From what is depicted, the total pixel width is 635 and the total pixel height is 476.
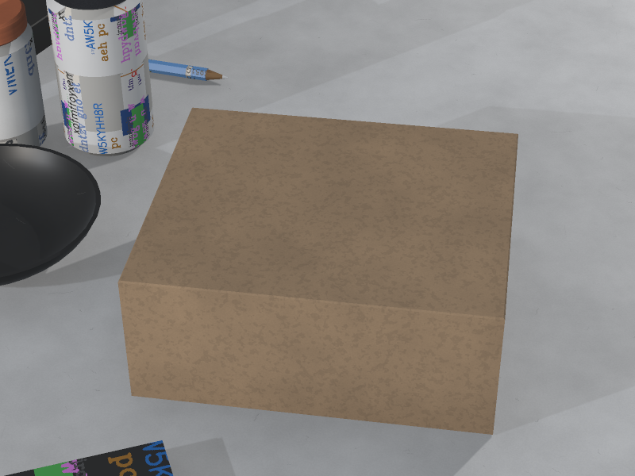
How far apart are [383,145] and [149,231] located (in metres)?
0.153

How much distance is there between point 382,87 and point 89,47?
234 millimetres

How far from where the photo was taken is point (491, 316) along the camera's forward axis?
26.84 inches

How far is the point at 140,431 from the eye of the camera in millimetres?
734

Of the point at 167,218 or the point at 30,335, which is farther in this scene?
the point at 30,335

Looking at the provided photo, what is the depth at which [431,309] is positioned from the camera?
686 mm

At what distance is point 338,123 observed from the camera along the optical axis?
0.821 m

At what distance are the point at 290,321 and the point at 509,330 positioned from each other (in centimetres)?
15.7

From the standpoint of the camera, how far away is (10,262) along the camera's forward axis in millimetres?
843

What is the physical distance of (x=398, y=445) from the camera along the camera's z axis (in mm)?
725

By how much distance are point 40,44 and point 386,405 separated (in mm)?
469

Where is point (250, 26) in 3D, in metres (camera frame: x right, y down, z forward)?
(-0.053, -0.167, 1.084)

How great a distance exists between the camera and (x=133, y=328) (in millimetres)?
723

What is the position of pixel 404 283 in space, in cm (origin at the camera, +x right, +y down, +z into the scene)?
(4.4, 2.3, 70.2)

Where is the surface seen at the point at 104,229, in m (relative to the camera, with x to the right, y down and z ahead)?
(-0.136, -0.005, 0.875)

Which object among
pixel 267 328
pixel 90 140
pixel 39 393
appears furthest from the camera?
pixel 90 140

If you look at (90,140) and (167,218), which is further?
(90,140)

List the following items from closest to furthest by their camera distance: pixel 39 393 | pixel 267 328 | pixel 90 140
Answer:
pixel 267 328
pixel 39 393
pixel 90 140

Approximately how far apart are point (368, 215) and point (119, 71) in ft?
0.778

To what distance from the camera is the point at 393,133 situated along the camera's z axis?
2.664 feet

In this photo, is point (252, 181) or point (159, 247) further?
point (252, 181)

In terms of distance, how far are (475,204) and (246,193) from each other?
0.417 ft

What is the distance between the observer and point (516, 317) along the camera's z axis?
0.806 metres
